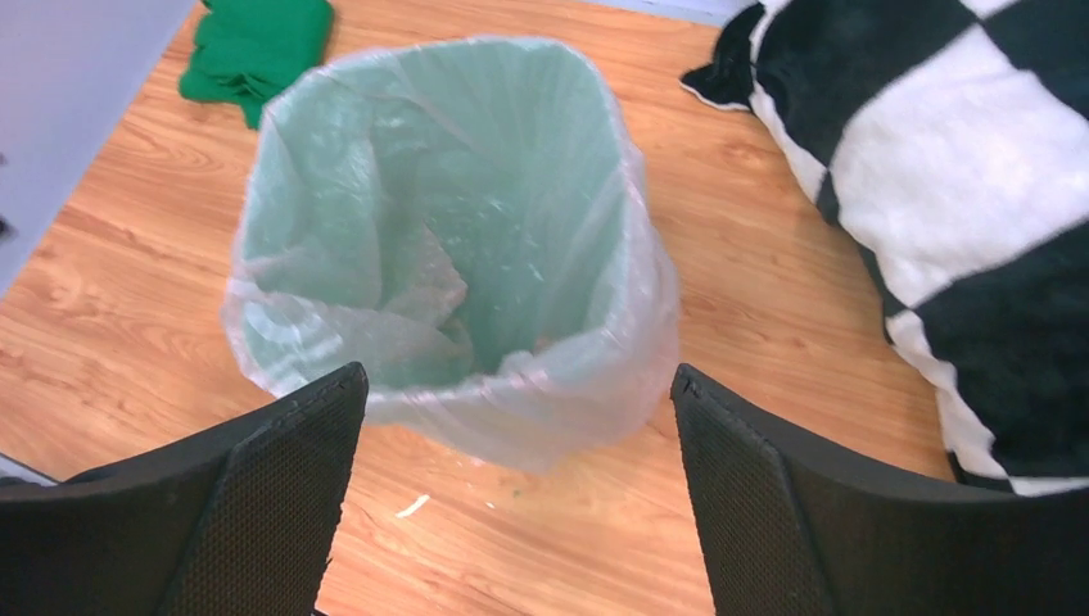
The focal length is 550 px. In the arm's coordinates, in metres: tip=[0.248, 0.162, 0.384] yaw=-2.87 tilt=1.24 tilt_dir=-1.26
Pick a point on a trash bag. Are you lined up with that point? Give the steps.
Trash bag: pixel (451, 259)
Where the gripper would land if it went straight down: (588, 475)
Offset right in the image ≈ -0.110 m
Offset up in the image ≈ 0.177 m
Image right, in the arm's axes = (cos(yaw), sin(yaw)) = (cos(-2.87), sin(-2.87)) = (-0.963, -0.268)
Image up, in the arm's axes = (-sin(yaw), cos(yaw)) = (0.268, -0.963)
Move = offset right * image right + offset up * image up = -0.110 * (-0.963, -0.268) + 0.177 * (0.268, -0.963) = (0.153, -0.141) m
Target = tip + move = (0.248, 0.162) + (0.153, -0.141) = (0.401, 0.021) m
Length of the move = sqrt(0.153^2 + (-0.141)^2) = 0.208 m
Lined up (within 0.02 m)? 0.208 >= 0.02, so no
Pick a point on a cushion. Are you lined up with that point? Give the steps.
Cushion: pixel (917, 99)
Where the gripper would land if it went straight down: (588, 475)
Offset right in the image ≈ 0.241 m
Offset up in the image ≈ 0.229 m
Image right, in the arm's axes = (cos(yaw), sin(yaw)) = (cos(-2.87), sin(-2.87)) = (-0.963, -0.268)
Image up, in the arm's axes = (-sin(yaw), cos(yaw)) = (0.268, -0.963)
Move = offset right * image right + offset up * image up = 0.241 * (-0.963, -0.268) + 0.229 * (0.268, -0.963) = (-0.171, -0.285) m
Target = tip + move = (0.248, 0.162) + (-0.171, -0.285) = (0.077, -0.123) m
Length of the move = sqrt((-0.171)^2 + (-0.285)^2) = 0.332 m
Lined up (within 0.02 m)? 0.332 >= 0.02, so no
